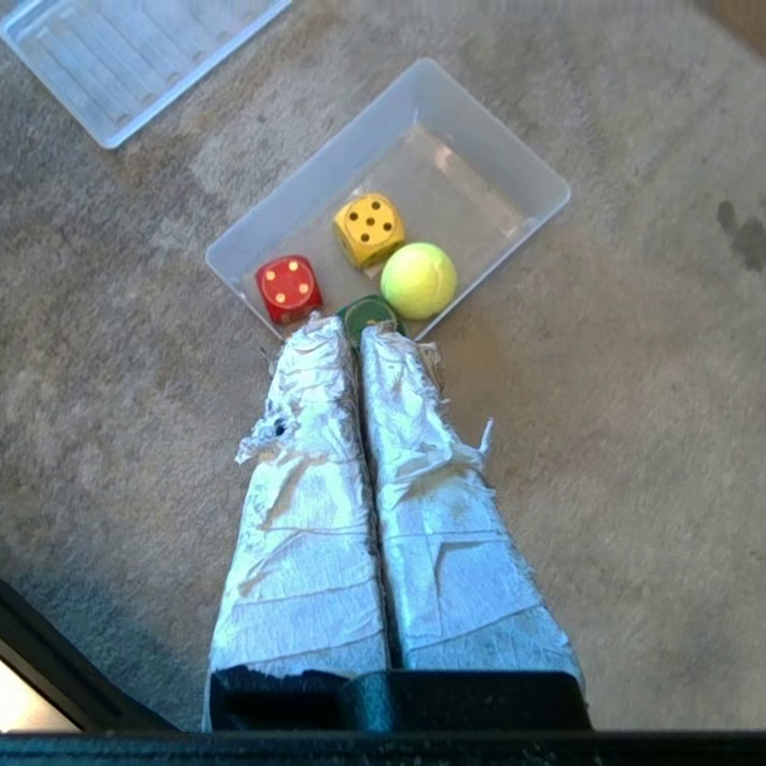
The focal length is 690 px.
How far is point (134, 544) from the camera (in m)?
0.615
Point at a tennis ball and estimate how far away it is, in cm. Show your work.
Position in the image: (416, 275)
Edge pixels: (392, 307), (445, 253)
Size in the image = √((445 - 392)² + (307 - 253)²) = 76 px
Physical size ≈ 6.4 cm
Distance from the camera = focal length × physical size / size in the image = 690 × 6.4 / 76 = 58.1 cm
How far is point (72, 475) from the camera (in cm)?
62.6
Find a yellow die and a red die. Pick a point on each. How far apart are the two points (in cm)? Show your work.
Yellow die: at (369, 227), depth ≈ 59.4 cm
Red die: at (288, 288), depth ≈ 59.1 cm
Gap across the image ≈ 8.9 cm
Depth gap = 59.4 - 59.1 = 0.3 cm
Distance = √(gap across the image² + depth gap²) = √(8.9² + 0.3²) = 8.9 cm
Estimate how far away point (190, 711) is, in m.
0.590
